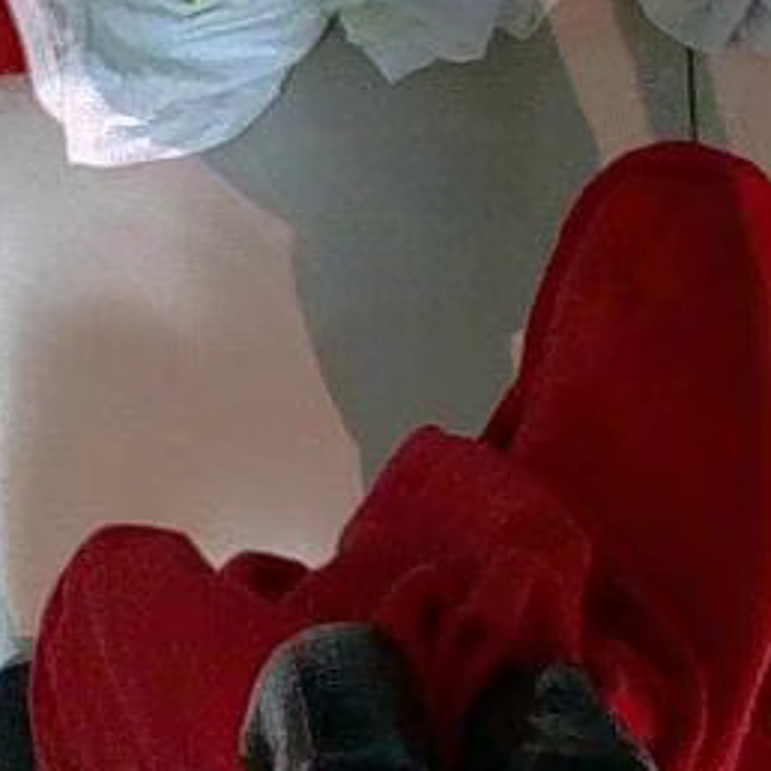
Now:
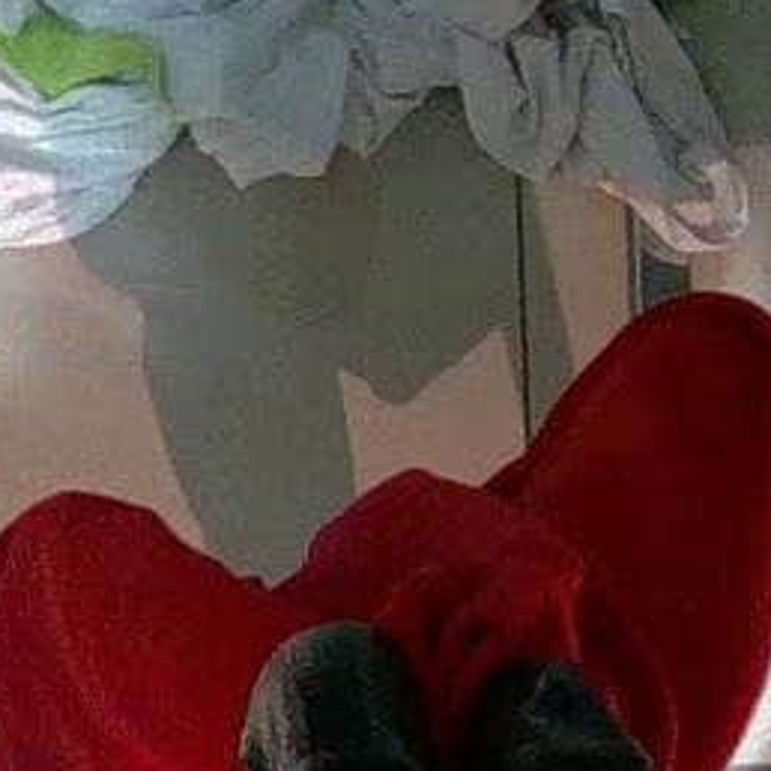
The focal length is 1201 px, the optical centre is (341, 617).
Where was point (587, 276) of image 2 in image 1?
[768, 154]
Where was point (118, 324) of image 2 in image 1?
[266, 235]
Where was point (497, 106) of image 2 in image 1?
out of view
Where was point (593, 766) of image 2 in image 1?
on the gripper
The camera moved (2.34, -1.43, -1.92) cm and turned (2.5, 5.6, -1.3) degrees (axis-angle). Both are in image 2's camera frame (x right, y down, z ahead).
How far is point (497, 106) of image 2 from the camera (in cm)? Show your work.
In image 1: out of view, so can't triangulate
Depth ≈ 54.6 cm
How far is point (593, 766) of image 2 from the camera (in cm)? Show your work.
In image 1: it moves with the camera, so can't triangulate
Depth ≈ 7.3 cm
